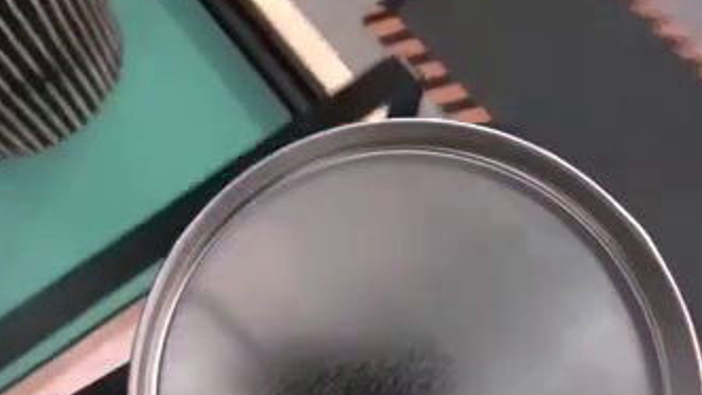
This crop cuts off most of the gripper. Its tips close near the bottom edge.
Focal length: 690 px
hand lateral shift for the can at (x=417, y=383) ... 3 mm to the left.
